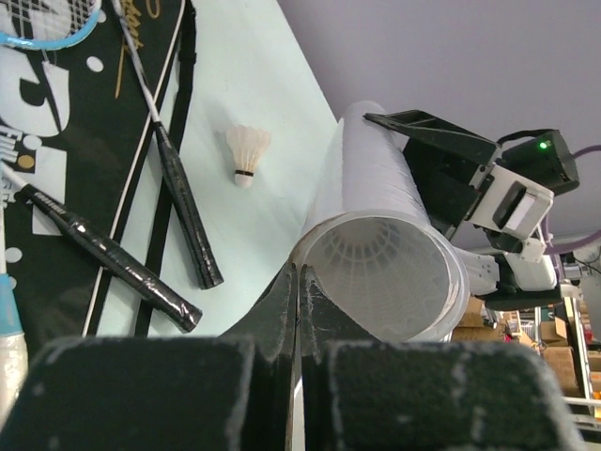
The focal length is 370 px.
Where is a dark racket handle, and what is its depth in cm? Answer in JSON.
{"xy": [174, 174], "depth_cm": 43.0}
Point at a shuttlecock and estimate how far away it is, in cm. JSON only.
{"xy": [247, 141], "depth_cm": 51.1}
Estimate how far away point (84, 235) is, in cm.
33.7
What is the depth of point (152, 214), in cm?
42.4
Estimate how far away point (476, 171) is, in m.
0.333
